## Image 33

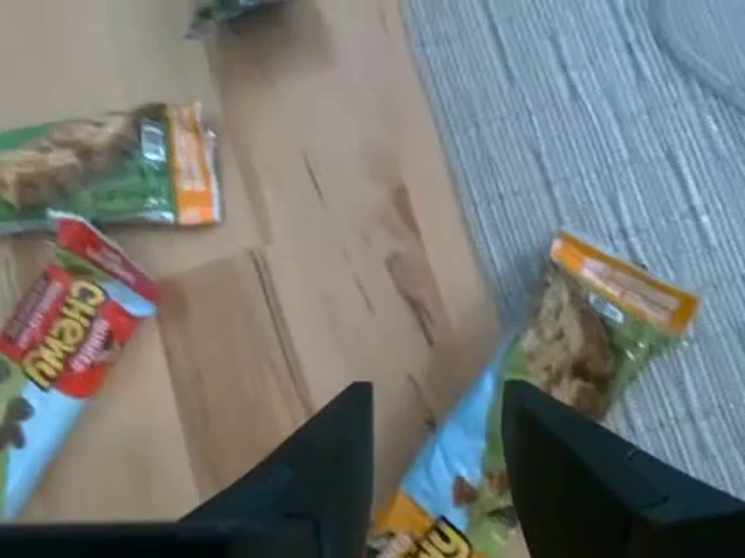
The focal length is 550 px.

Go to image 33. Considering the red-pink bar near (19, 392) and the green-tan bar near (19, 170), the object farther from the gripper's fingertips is the green-tan bar.
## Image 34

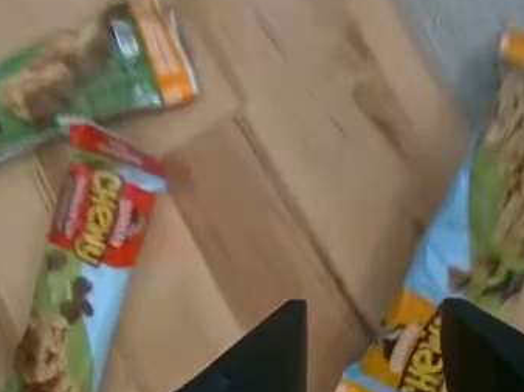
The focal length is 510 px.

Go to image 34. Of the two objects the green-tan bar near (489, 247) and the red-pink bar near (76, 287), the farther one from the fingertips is the red-pink bar.
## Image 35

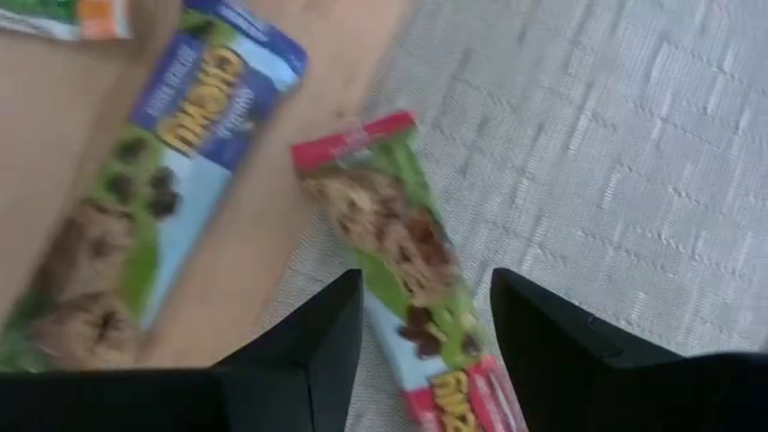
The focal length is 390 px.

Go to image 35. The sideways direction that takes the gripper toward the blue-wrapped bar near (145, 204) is left.
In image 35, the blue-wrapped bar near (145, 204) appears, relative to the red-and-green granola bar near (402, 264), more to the left.
